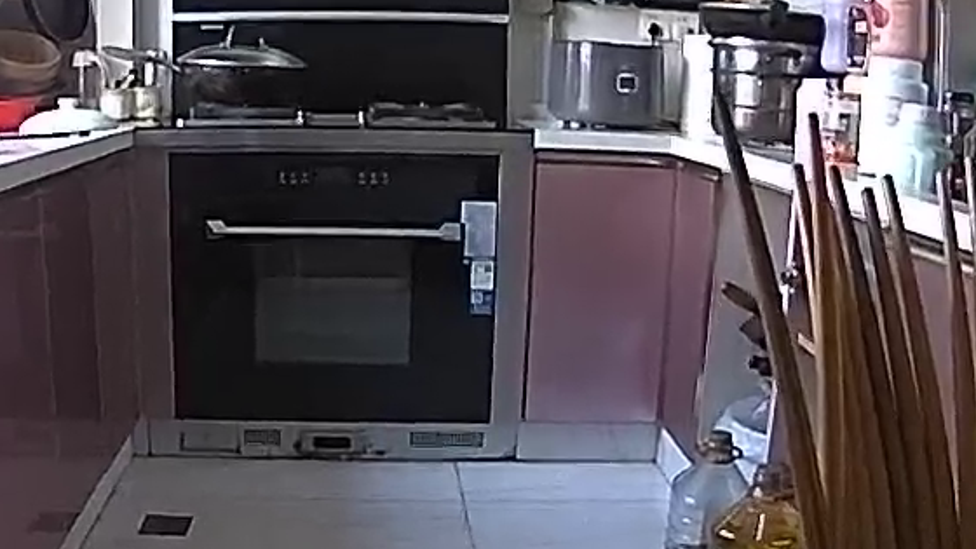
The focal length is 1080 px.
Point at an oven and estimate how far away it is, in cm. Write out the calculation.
Position in the image: (345, 297)
Edges: (171, 288), (523, 296)
Span in pixels = sqrt((523 - 171)**2 + (296 - 288)**2) = 352 px
Physical span ~ 81.2 cm
Depth = focal length * physical span / span in pixels = 1080 * 81.2 / 352 = 249.1 cm
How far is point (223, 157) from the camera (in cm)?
239.6
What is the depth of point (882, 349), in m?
0.284
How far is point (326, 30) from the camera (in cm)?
270.0
